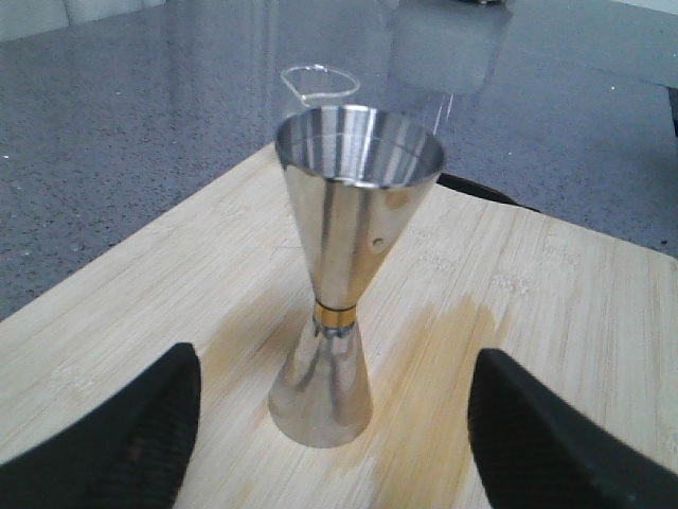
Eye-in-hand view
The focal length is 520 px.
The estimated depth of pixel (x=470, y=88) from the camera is 0.58 m.
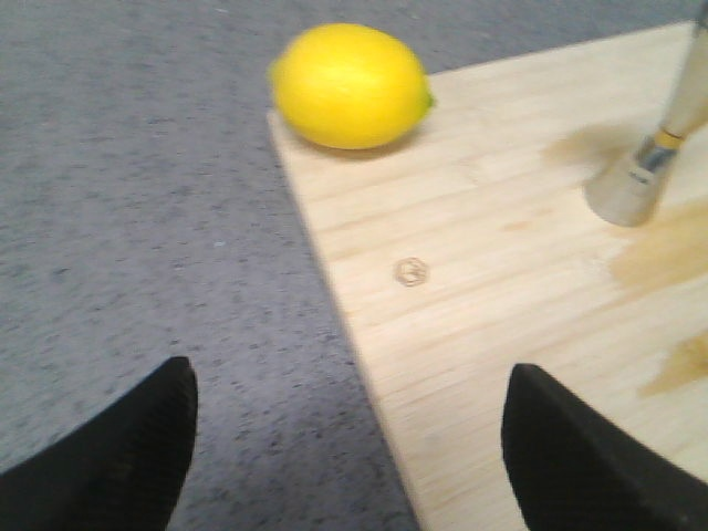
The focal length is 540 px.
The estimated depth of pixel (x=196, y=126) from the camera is 0.34 m.
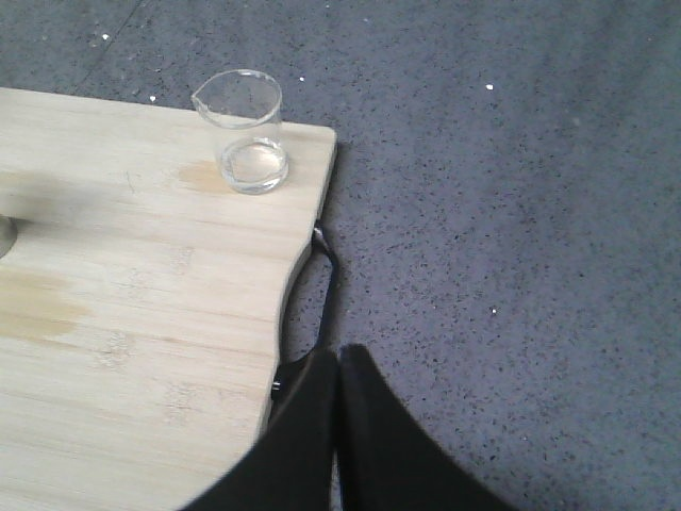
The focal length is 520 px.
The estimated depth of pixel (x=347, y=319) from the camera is 0.30 m.
